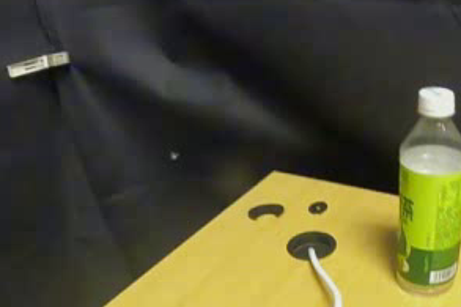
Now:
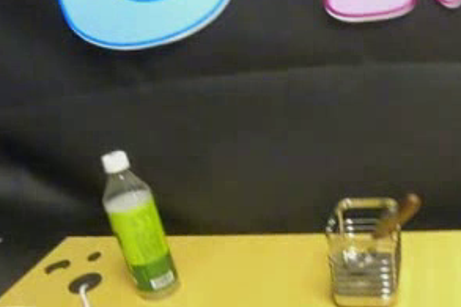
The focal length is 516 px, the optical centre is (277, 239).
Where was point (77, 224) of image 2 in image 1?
[289, 156]
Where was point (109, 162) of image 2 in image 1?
[429, 103]
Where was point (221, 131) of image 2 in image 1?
out of view
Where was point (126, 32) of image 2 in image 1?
out of view
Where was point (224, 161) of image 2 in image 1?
out of view
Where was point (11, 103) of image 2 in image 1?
out of view
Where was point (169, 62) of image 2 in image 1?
out of view
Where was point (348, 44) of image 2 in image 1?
out of view
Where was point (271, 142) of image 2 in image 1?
out of view
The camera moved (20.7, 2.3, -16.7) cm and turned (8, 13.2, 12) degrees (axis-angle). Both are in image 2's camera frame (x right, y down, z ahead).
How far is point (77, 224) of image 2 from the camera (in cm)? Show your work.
Match in image 1: (289, 156)
Lens distortion: too large to triangulate
Estimated depth ≈ 90.4 cm
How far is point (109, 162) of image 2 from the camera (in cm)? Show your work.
Match in image 1: (429, 103)
Lens distortion: too large to triangulate
Estimated depth ≈ 59.2 cm
